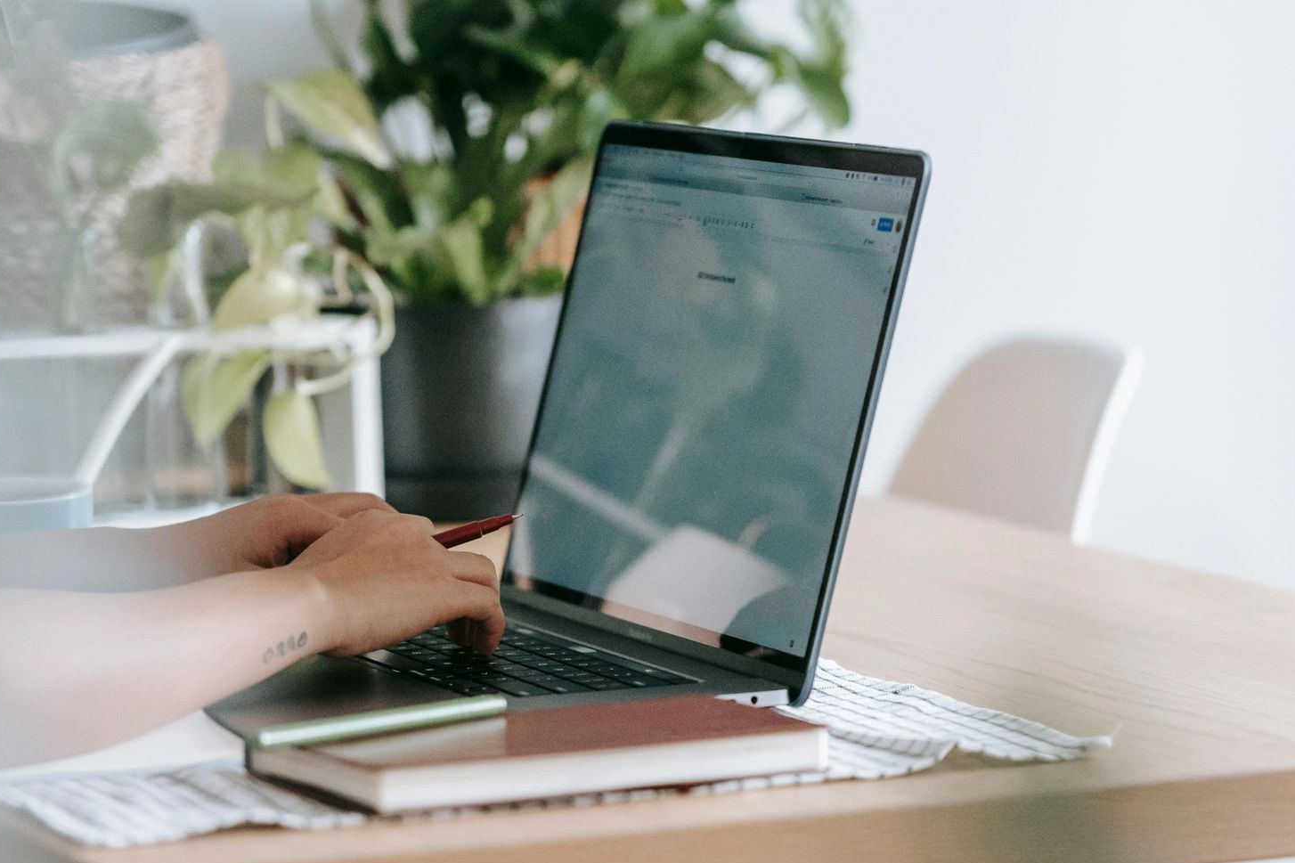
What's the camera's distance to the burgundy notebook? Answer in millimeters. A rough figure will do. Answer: 1011 millimeters.
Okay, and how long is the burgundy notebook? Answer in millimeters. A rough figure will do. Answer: 191 millimeters.
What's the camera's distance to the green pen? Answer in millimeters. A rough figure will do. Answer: 1029 millimeters.
